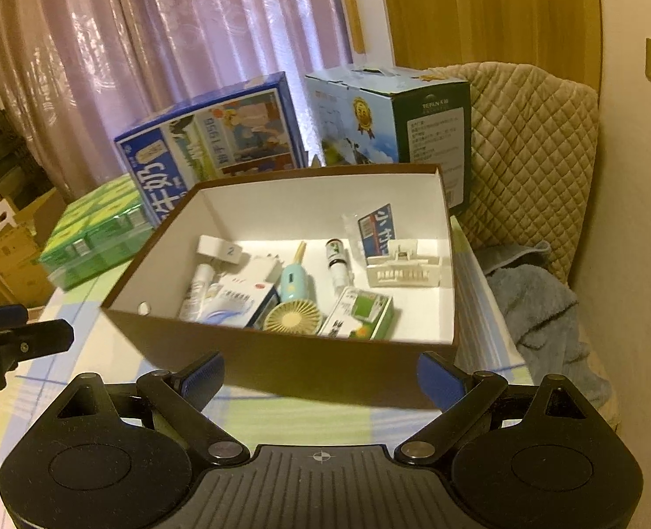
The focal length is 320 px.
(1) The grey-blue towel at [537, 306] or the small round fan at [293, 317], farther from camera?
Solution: The grey-blue towel
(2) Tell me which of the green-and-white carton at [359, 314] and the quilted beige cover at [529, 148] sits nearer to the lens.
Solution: The green-and-white carton
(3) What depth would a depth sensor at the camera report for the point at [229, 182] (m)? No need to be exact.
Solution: 0.42 m
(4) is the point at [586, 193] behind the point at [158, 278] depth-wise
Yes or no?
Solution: Yes
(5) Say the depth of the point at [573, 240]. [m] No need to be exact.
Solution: 0.58 m
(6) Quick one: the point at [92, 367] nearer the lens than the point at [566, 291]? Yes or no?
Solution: Yes
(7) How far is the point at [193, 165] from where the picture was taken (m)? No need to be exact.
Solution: 0.43 m
